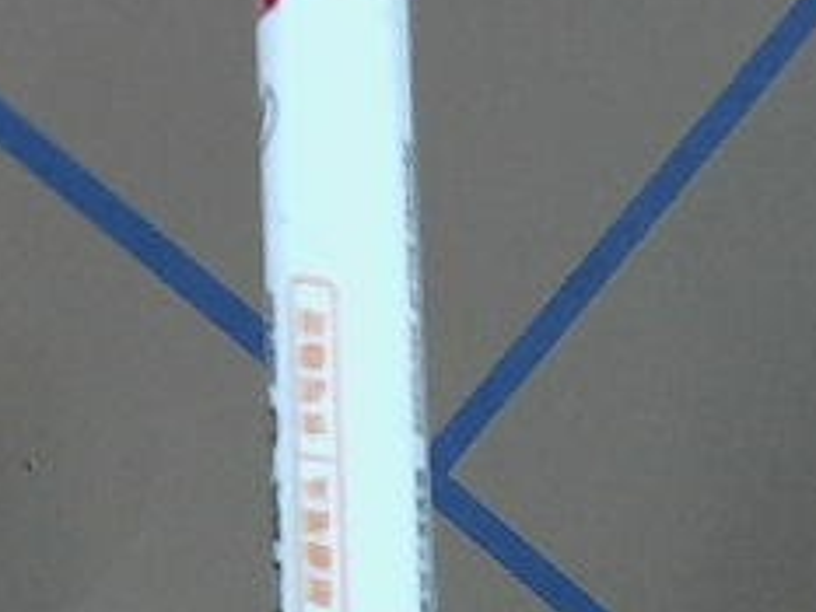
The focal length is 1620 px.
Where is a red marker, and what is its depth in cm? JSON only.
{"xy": [348, 512], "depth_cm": 14.0}
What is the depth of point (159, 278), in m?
0.433
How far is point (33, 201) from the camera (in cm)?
42.4
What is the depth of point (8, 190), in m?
0.423
